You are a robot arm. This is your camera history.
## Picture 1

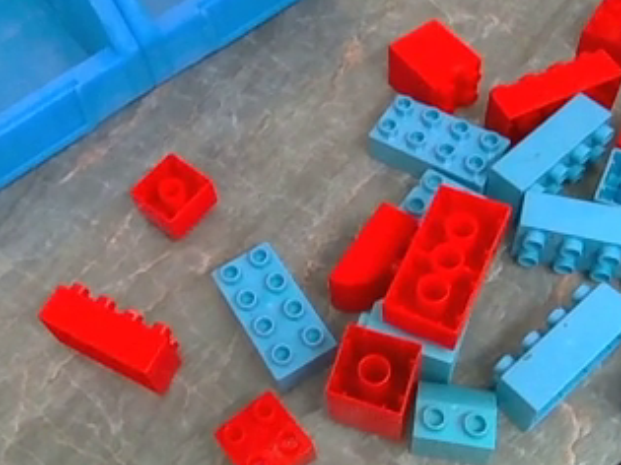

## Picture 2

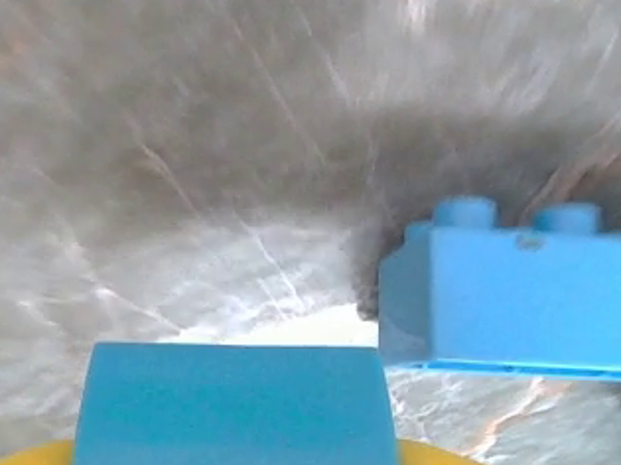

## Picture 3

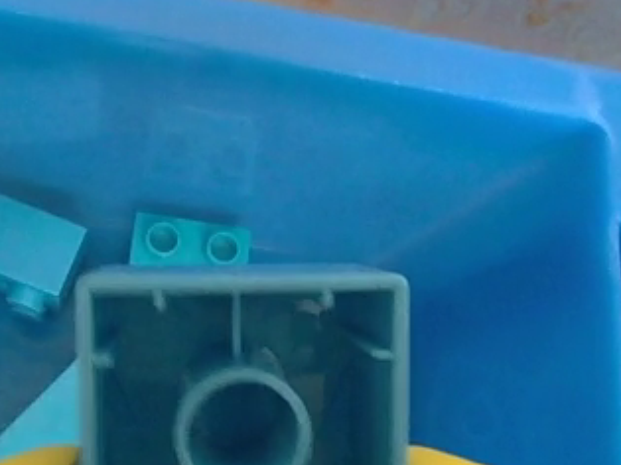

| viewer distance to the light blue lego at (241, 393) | 8.3 cm. |
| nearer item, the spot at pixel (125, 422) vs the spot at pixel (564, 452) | The spot at pixel (125, 422). |
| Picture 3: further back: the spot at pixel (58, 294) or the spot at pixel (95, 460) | The spot at pixel (58, 294). |
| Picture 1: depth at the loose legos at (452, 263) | 33.5 cm. |
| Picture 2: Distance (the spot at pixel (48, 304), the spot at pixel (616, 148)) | 10.5 cm. |
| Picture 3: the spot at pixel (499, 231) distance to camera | 17.9 cm. |
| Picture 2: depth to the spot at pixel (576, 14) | 13.3 cm. |
